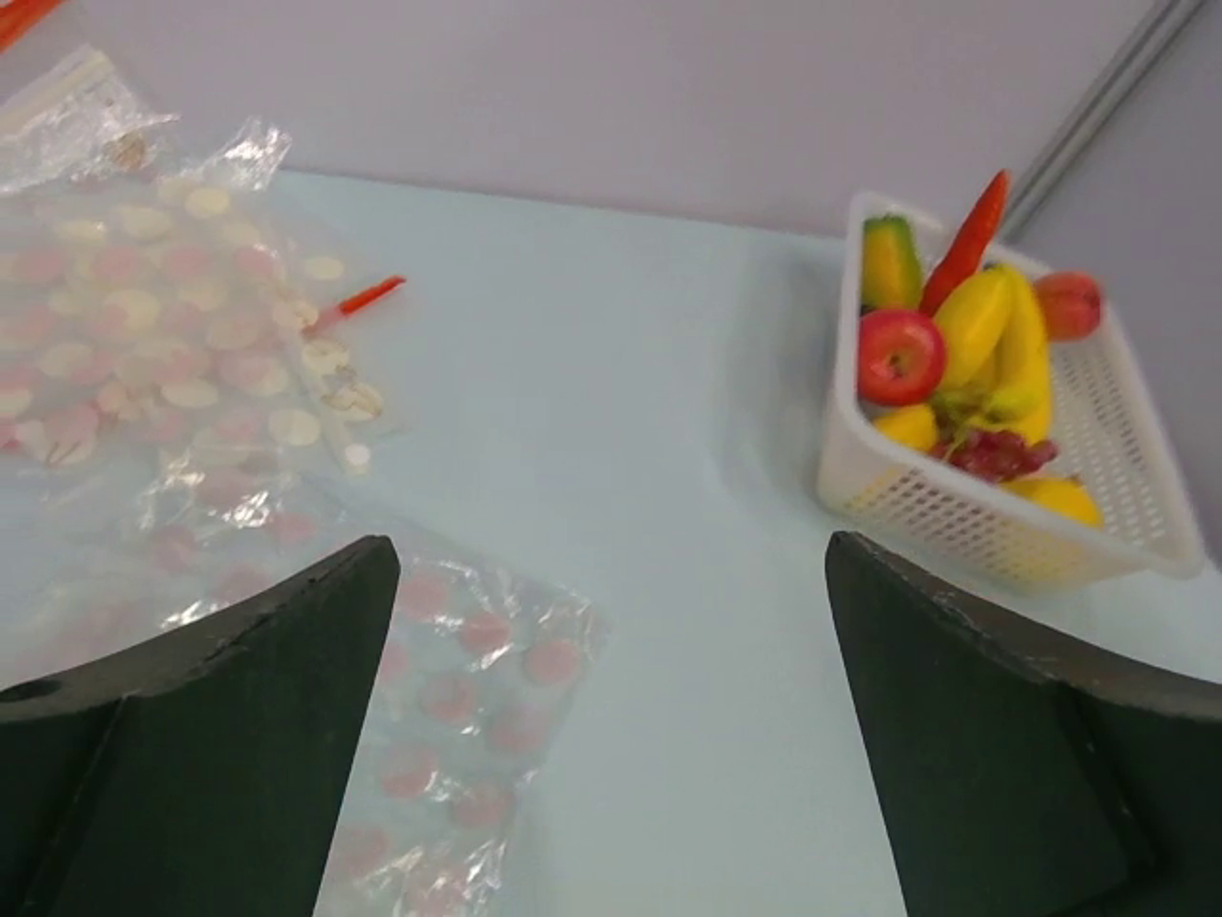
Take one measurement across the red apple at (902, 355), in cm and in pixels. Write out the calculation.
Actual size ~ 6.9 cm
Edges: (902, 310), (902, 405)
Size in the image = 405 - 310 = 95 px
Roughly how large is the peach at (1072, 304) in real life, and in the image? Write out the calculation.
Actual size ~ 5.8 cm
Edges: (1063, 273), (1082, 339)
Size in the image = sqrt((1082 - 1063)**2 + (339 - 273)**2) = 69 px
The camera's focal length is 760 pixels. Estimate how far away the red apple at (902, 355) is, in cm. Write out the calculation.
Distance from the camera = focal length * actual size / size in the image = 760 * 6.9 / 95 = 55.2 cm
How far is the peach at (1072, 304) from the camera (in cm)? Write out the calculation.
Distance from the camera = focal length * actual size / size in the image = 760 * 5.8 / 69 = 63.9 cm
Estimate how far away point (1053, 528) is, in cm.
44.8
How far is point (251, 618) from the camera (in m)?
0.101
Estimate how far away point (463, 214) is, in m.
0.615
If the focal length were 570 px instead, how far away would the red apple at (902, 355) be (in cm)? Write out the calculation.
Distance from the camera = focal length * actual size / size in the image = 570 * 6.9 / 95 = 41.4 cm
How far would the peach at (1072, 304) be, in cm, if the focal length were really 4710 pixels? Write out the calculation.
Distance from the camera = focal length * actual size / size in the image = 4710 * 5.8 / 69 = 395.9 cm
